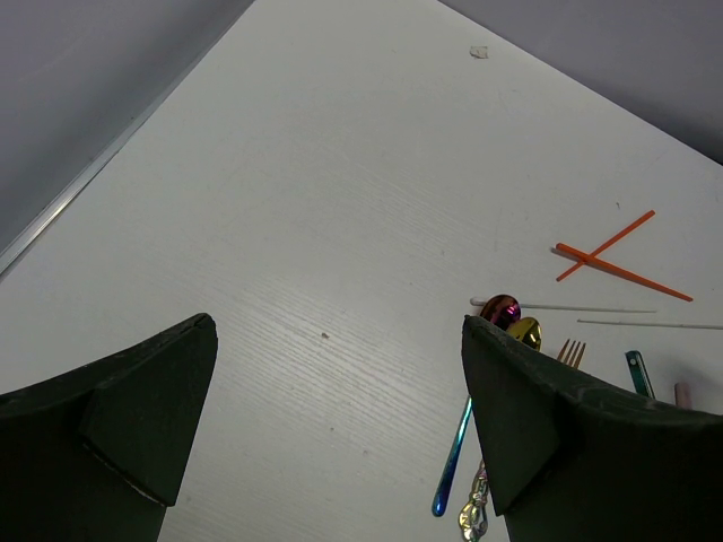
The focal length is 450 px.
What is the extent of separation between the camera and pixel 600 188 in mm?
549

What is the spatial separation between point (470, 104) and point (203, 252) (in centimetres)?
36.9

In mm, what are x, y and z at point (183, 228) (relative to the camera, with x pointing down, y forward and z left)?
(-43, 405, 155)

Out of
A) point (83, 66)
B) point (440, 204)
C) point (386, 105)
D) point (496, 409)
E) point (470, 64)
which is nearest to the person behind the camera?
point (496, 409)

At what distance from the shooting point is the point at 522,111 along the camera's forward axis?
0.565m

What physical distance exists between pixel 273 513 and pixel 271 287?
0.185 meters

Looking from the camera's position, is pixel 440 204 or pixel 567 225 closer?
pixel 440 204

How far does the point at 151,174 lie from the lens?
41.6 centimetres

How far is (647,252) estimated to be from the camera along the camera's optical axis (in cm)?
53.0

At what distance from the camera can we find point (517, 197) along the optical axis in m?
0.511

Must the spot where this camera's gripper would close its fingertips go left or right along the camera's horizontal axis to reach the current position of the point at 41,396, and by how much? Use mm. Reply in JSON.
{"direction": "left", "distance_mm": 50}

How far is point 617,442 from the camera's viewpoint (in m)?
0.060

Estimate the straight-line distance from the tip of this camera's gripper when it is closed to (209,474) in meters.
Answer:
0.258

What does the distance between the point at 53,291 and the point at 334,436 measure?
0.856 ft

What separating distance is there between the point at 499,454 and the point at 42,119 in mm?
432

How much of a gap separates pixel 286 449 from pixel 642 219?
0.499 metres

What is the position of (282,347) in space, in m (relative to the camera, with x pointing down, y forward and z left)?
(0.063, 0.387, 0.061)

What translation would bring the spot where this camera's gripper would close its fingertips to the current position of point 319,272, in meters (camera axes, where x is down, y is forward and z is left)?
(-0.019, 0.270, 0.027)

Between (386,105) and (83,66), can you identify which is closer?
(83,66)

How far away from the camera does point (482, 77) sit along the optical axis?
570 mm

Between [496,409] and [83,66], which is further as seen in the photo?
[83,66]

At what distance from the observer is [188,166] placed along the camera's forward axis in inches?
16.83

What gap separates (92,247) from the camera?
0.379m

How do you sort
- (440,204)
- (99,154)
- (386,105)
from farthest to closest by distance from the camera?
(386,105) → (440,204) → (99,154)

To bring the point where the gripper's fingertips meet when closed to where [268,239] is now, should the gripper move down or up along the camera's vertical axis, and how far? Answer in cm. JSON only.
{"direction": "up", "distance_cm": 5.0}

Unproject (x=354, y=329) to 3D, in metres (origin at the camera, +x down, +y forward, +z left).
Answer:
(0.049, 0.408, -0.001)

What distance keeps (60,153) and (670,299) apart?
0.660 m
